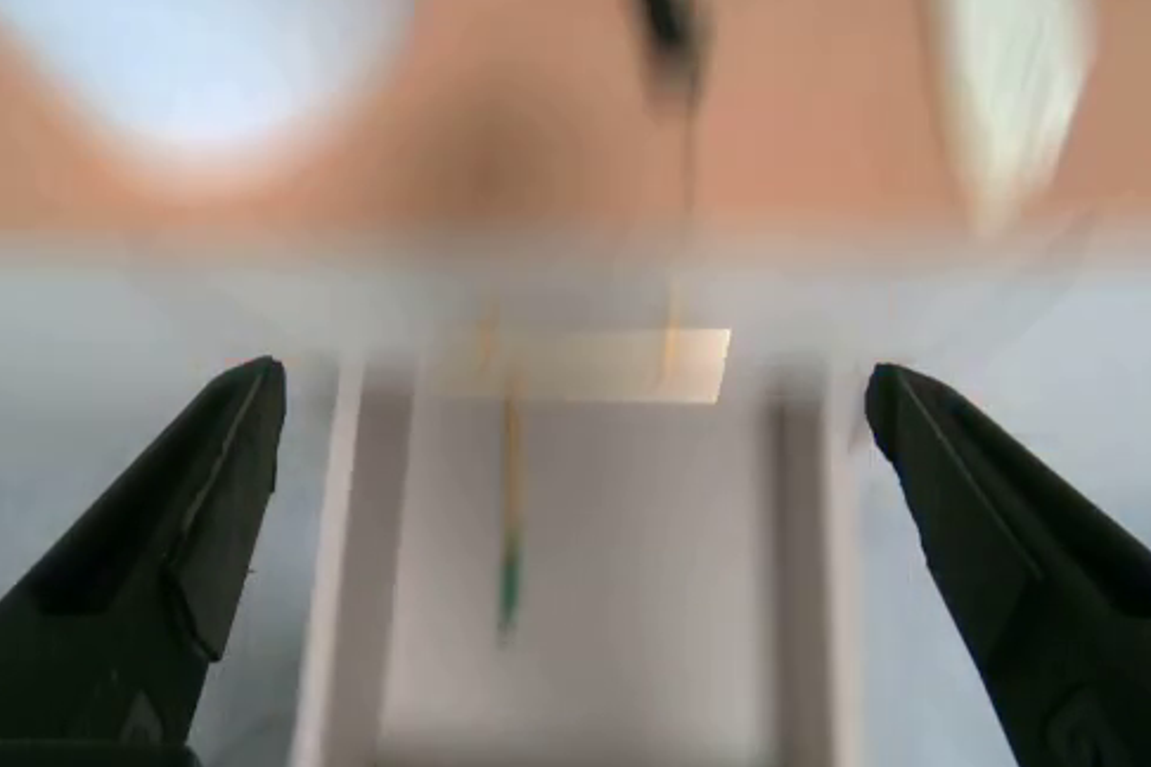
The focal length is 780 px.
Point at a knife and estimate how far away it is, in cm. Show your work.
Location: (1014, 74)
Edges: (943, 104), (1078, 104)
Size in pixels = 1078 - 943 = 135 px
Actual size ≈ 4.8 cm
Distance from the camera = focal length * actual size / size in pixels = 780 * 4.8 / 135 = 27.7 cm
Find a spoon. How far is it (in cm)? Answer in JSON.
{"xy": [666, 27], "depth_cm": 29.6}
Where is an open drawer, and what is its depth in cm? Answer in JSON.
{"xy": [586, 569], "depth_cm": 64.5}
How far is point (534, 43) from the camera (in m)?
0.307
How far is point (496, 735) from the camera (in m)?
0.613
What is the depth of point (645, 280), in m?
0.282
